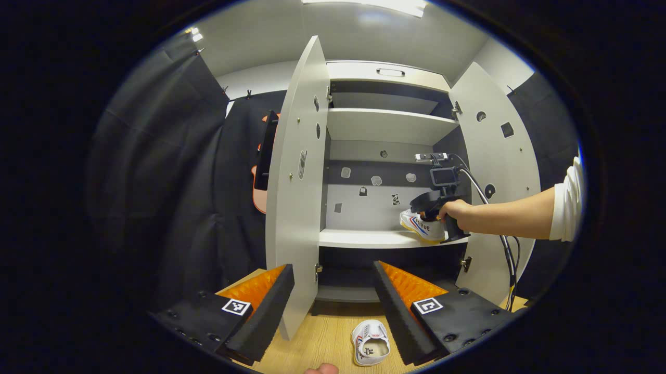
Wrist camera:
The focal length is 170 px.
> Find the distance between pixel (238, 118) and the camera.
About 0.890 m.
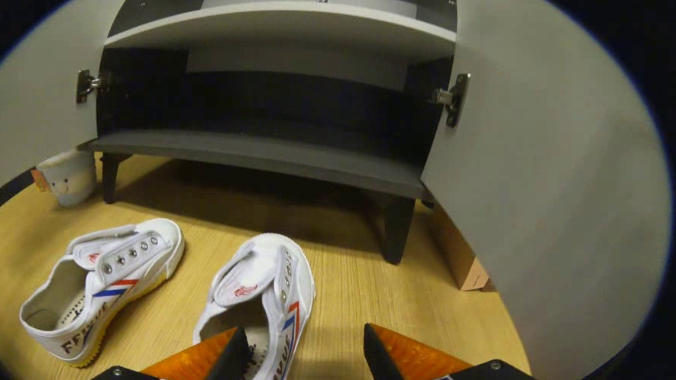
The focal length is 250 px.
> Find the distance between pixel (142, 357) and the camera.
About 0.106 m.
